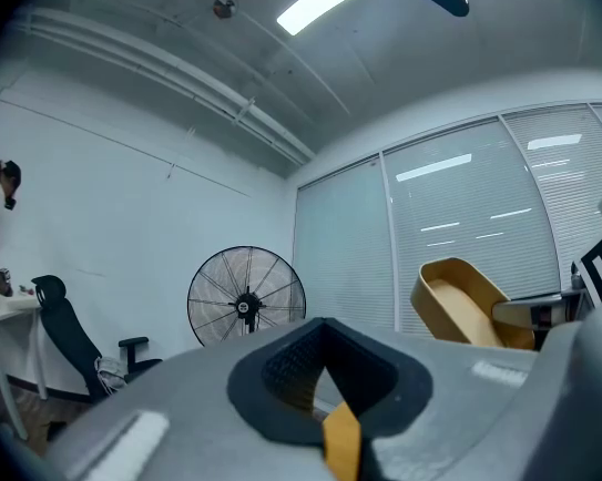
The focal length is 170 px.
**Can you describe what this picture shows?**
It is a wide, distorted view of a white-walled room from behind a grey and black gripper, with a big black fan near the corner, an office chair on the left and a tan container on the right.

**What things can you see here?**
I can see a large round fan, a black office chair, a yellowish container, windows with blinds, a ceiling light and part of a white desk.

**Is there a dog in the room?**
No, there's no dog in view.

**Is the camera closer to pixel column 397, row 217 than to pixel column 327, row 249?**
yes

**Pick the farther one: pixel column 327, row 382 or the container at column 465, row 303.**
pixel column 327, row 382

